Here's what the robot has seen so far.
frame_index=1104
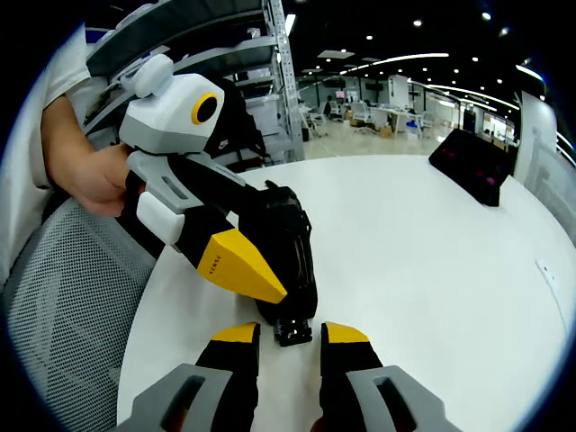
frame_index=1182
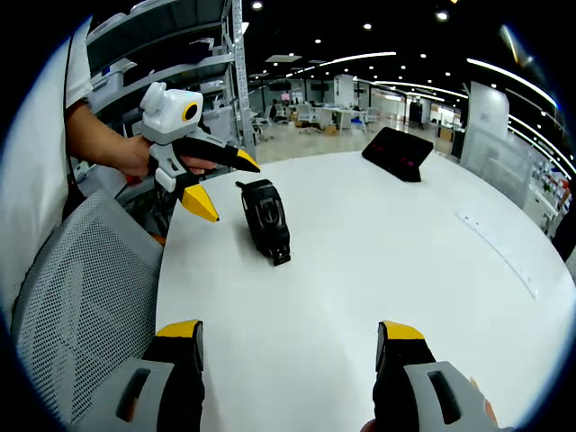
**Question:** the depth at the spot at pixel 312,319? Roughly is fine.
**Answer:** 19 cm

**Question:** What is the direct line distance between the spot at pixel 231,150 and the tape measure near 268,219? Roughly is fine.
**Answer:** 13 cm

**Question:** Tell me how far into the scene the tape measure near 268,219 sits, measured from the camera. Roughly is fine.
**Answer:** 24 cm

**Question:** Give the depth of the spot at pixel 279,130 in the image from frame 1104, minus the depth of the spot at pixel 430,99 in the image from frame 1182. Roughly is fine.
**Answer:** -239 cm

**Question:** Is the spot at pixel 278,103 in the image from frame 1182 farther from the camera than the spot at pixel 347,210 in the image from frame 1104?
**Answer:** Yes

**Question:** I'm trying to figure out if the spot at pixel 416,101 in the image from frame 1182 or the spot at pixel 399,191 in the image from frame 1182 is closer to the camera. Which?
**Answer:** The spot at pixel 399,191 in the image from frame 1182

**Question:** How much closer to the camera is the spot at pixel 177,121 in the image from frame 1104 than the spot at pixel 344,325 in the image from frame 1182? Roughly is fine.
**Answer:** 8 cm

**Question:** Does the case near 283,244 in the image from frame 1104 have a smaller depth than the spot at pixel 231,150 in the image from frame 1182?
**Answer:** Yes

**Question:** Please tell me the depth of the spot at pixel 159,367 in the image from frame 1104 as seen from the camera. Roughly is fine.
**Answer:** 11 cm

